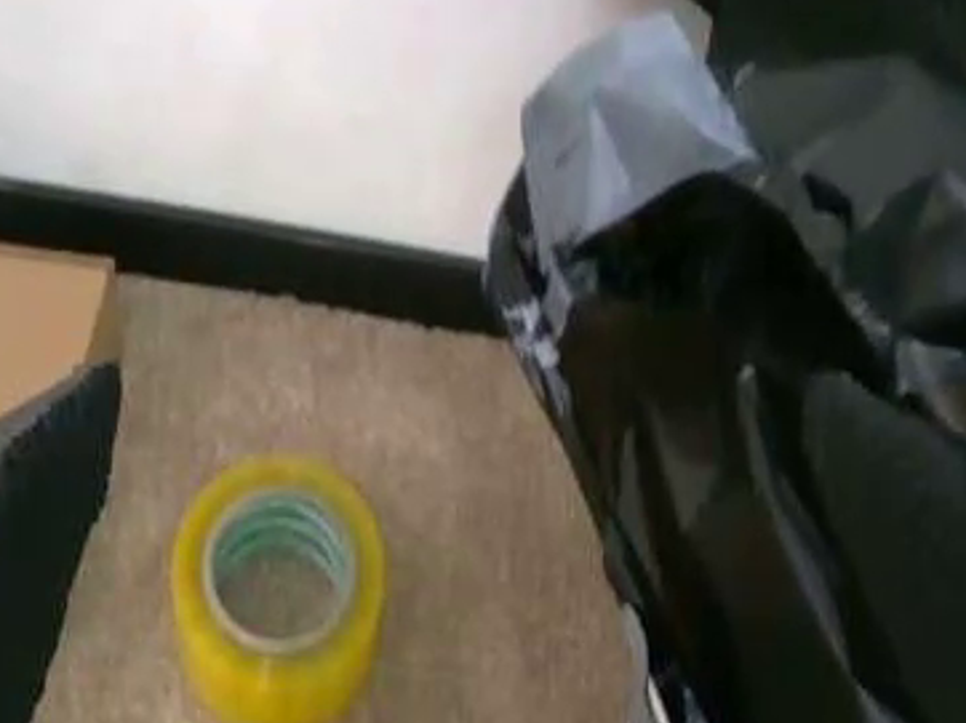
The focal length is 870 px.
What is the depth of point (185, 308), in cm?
65.6
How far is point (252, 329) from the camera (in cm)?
65.4
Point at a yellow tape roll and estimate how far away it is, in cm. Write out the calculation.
Pixel: (276, 689)
Edges: (174, 598), (382, 598)
Size in the image = 382 - 174 = 208 px
Actual size ≈ 11.7 cm
Depth = focal length · actual size / size in the image = 870 · 11.7 / 208 = 48.9 cm
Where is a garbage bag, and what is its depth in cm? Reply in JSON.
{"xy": [809, 342], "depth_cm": 24.7}
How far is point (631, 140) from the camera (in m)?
0.28
